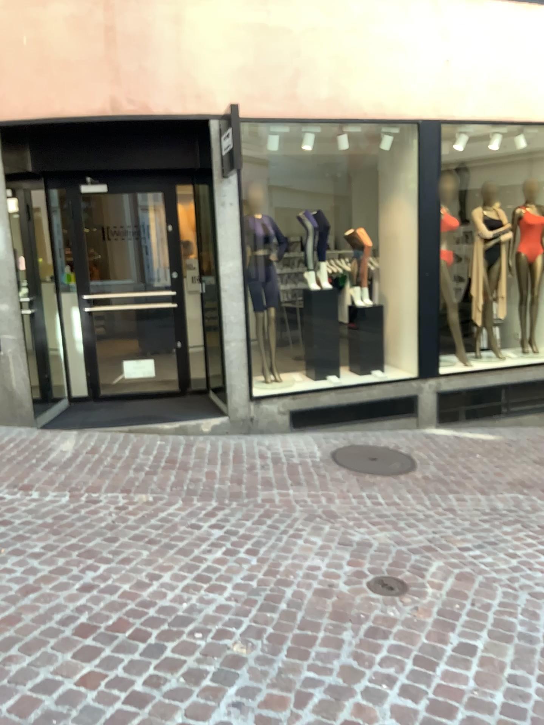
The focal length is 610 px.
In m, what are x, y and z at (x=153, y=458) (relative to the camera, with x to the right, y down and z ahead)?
(-0.96, 0.78, 4.86)

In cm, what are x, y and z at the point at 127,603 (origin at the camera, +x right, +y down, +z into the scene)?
(-63, 106, 266)

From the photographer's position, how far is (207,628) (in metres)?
2.48

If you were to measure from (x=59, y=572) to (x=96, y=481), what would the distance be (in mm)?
1347

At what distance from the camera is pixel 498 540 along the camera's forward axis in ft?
11.6

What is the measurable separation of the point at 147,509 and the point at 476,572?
6.37 ft

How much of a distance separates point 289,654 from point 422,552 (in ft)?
4.13

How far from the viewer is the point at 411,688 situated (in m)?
2.16

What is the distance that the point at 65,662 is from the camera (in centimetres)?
223

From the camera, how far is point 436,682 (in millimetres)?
2197

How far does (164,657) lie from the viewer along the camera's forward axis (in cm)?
228

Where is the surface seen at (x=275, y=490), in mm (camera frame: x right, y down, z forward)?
(12, 912, 4297)

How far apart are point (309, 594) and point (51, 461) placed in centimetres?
257

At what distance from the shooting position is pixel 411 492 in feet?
14.4

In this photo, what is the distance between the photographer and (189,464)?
479 cm

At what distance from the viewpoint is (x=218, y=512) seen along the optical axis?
381 centimetres
